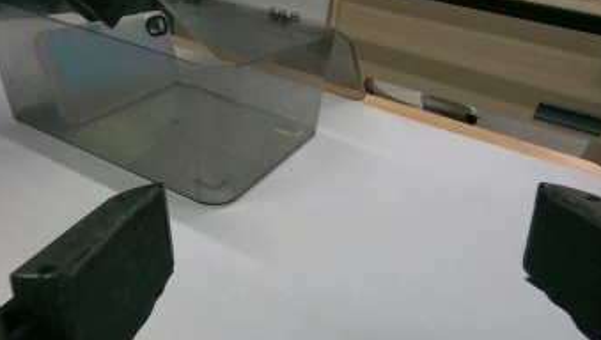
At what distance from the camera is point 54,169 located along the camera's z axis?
277 millimetres

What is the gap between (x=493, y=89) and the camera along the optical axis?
1.31 metres

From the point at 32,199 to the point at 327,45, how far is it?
23.6 centimetres

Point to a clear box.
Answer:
(158, 101)

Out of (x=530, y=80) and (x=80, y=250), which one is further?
(x=530, y=80)

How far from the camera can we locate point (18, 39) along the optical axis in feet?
0.90

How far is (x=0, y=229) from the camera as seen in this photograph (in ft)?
0.73

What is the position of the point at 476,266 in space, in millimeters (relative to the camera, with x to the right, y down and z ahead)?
(114, 62, 244)

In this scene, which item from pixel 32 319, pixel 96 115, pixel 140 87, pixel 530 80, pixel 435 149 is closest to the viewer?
pixel 32 319

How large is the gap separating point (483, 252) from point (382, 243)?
0.07 metres

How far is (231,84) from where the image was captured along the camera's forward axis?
219 mm

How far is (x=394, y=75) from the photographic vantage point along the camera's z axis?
4.795 feet

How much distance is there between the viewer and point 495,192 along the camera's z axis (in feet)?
1.07

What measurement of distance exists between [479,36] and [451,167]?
1.09 meters

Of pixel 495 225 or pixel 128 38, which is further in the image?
pixel 128 38

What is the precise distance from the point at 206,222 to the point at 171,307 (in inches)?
2.63

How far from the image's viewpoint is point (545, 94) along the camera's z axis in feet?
4.05

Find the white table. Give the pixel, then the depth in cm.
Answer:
(399,227), 26.9 cm

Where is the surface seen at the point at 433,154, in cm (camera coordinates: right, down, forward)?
(12.9, -1.5, 37.0)
